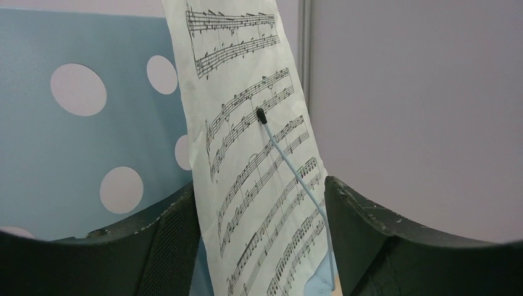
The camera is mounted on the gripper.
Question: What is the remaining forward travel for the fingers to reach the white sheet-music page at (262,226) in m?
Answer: 0.010 m

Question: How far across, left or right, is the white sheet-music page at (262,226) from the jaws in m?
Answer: Left by 0.003 m

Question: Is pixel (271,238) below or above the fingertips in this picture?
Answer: Below

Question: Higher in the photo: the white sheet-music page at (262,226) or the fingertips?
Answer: The fingertips

